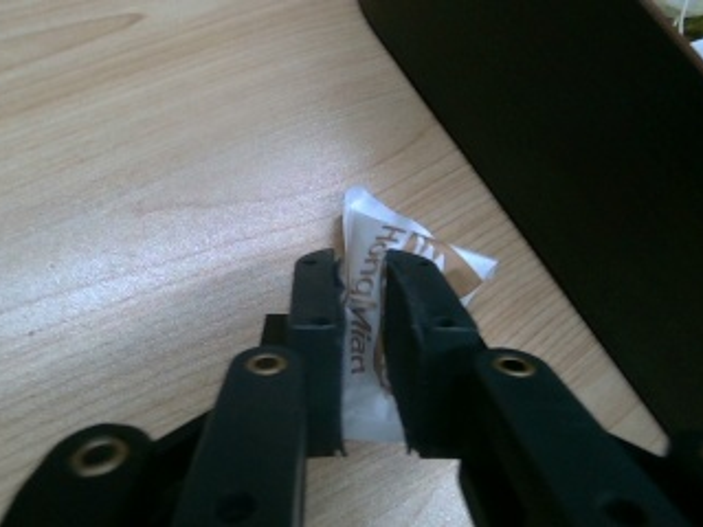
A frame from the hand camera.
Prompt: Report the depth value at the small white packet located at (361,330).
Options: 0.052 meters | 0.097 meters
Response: 0.097 meters

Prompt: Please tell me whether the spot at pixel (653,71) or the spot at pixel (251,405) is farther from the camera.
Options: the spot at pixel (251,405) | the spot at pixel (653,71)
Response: the spot at pixel (653,71)

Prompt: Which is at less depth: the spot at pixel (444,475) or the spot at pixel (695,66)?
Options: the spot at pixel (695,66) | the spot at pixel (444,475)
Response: the spot at pixel (695,66)

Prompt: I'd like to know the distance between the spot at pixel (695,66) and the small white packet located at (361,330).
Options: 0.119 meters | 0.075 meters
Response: 0.075 meters

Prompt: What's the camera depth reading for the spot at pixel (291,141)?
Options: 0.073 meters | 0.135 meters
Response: 0.135 meters

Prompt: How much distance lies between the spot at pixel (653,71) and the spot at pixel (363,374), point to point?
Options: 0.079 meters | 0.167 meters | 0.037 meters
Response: 0.079 meters

